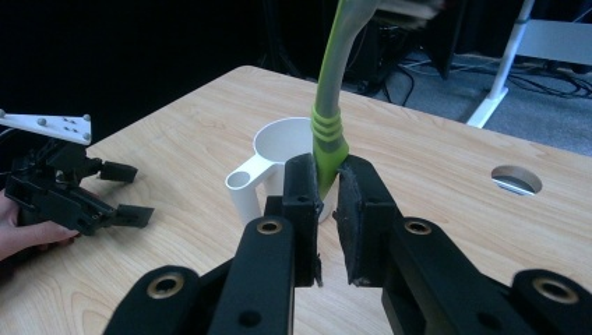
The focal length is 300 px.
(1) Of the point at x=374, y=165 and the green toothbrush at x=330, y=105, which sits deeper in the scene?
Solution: The point at x=374, y=165.
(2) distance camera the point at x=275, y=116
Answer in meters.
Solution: Approx. 0.50 meters.
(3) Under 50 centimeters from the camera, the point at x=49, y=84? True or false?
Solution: False.
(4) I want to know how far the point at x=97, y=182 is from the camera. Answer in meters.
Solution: Approx. 0.42 meters.
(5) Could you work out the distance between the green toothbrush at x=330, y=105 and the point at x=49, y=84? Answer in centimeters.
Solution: Approx. 104 centimeters.
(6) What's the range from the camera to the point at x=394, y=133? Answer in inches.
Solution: Approx. 17 inches.
